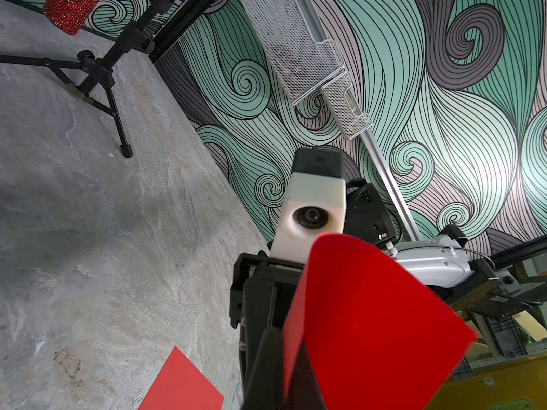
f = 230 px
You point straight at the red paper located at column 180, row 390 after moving 14 centimetres left and 26 centimetres down.
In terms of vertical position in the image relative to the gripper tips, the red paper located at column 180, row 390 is further down.
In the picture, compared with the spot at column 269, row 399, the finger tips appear higher.
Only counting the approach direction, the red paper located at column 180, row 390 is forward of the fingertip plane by 11 centimetres.
